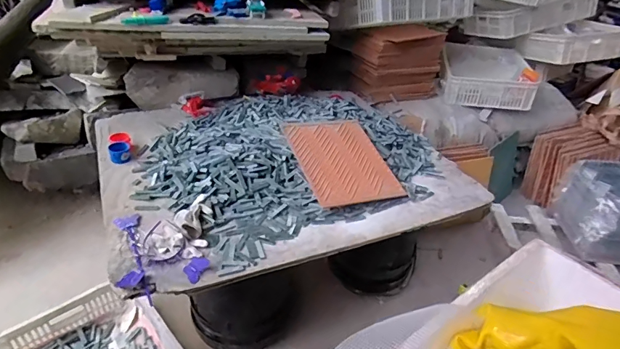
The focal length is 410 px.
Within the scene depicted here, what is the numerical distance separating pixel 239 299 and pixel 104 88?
0.832m

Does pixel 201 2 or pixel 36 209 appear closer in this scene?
pixel 201 2

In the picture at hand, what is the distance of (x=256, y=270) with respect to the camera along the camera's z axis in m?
0.959

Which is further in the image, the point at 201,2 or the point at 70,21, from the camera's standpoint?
the point at 201,2

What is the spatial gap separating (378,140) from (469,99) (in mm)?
906

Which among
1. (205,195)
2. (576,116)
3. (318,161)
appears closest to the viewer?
(205,195)

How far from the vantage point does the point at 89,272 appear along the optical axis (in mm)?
1437

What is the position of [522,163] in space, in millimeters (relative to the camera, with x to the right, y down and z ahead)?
(1129, -60, 2172)

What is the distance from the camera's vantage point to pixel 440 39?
2.051m

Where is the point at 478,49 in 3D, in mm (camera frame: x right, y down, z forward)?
(1030, -760, 2493)

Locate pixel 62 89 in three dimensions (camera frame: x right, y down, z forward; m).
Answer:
(-0.871, -0.301, 1.440)

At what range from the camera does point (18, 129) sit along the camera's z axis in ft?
4.610

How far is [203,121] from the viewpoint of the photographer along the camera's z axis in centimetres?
143.0

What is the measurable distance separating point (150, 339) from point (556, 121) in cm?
220.9

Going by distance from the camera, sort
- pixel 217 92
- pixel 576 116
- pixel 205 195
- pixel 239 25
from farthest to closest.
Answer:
1. pixel 576 116
2. pixel 217 92
3. pixel 239 25
4. pixel 205 195

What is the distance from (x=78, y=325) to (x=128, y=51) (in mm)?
868

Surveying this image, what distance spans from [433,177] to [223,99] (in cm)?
83.1

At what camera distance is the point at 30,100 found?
1.419m

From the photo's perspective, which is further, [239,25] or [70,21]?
[239,25]

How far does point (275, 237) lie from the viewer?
3.454ft

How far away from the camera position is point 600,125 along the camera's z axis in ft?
7.291

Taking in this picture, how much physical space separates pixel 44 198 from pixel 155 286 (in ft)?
3.435

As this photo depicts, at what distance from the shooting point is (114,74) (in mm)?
1451
